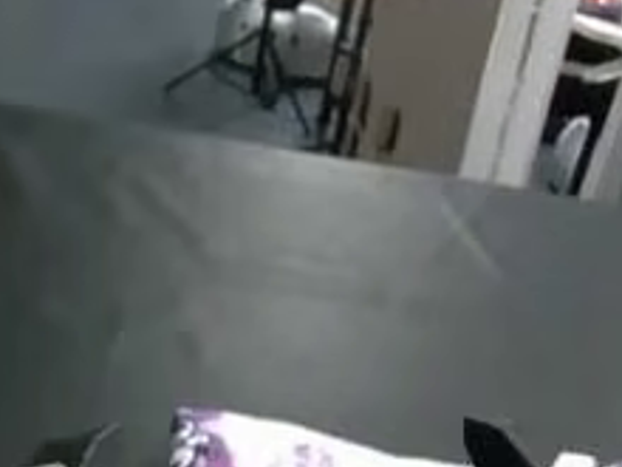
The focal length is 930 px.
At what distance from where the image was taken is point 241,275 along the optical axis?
1.471ft

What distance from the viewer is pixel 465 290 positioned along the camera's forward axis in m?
0.49

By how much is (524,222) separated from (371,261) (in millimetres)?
144

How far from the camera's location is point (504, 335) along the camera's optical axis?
1.488 ft

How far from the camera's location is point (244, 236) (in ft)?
1.60

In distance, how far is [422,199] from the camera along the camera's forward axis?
0.59 meters

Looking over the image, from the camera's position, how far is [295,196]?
552mm

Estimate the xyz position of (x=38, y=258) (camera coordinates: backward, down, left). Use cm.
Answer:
(-42.0, 1.2, 12.5)

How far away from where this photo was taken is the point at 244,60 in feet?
12.73

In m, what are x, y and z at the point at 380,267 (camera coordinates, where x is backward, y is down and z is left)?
(-0.489, 0.017, -0.035)

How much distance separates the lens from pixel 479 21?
4.510 feet

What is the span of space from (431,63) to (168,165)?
1.08m

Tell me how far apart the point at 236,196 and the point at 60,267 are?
5.54 inches

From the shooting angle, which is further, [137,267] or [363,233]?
[363,233]

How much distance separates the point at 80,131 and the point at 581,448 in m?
0.35

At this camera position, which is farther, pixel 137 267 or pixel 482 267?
pixel 482 267

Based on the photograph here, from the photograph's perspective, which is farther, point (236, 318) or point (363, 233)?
point (363, 233)

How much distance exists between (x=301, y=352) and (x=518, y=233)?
0.740ft

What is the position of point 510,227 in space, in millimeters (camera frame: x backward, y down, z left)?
(-578, -4, -121)

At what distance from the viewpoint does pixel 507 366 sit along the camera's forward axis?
426mm

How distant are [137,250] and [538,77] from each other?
1016 mm
